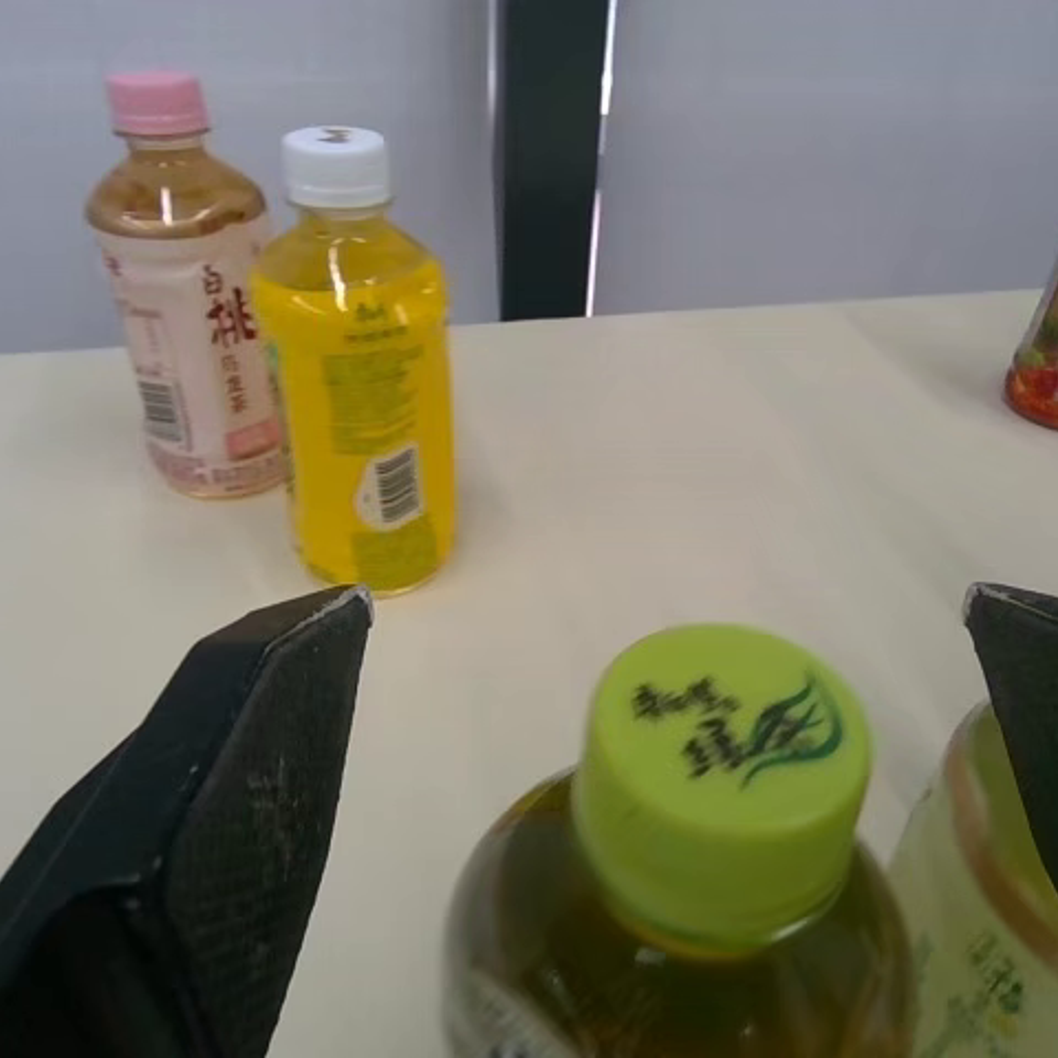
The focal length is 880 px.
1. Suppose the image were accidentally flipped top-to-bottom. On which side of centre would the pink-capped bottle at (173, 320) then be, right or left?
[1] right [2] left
[2]
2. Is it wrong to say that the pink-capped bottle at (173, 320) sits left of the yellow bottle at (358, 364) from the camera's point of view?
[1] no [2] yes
[1]
